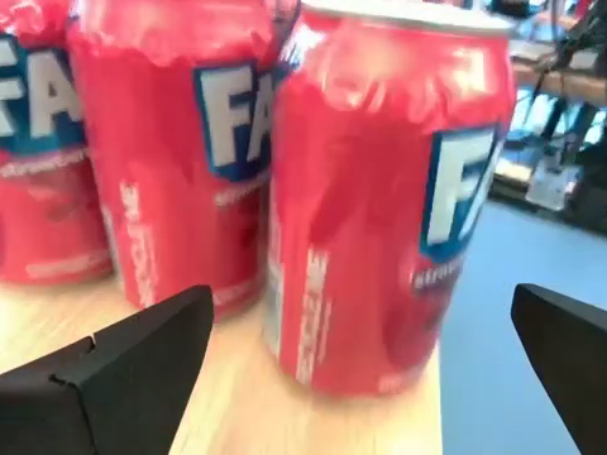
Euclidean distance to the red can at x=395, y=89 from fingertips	61 millimetres.
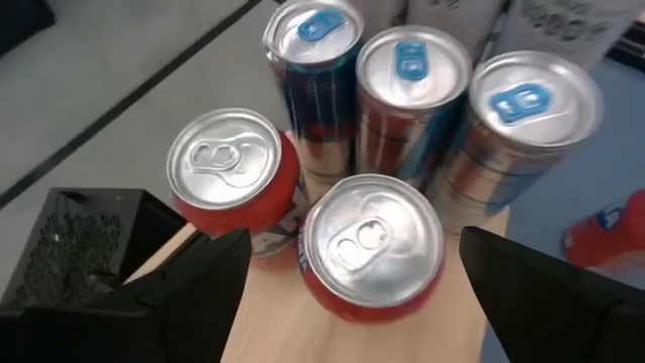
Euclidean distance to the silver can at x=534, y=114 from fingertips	95 millimetres.
